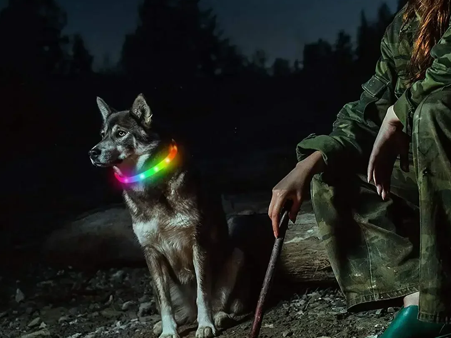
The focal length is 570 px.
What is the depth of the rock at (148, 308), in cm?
464.5
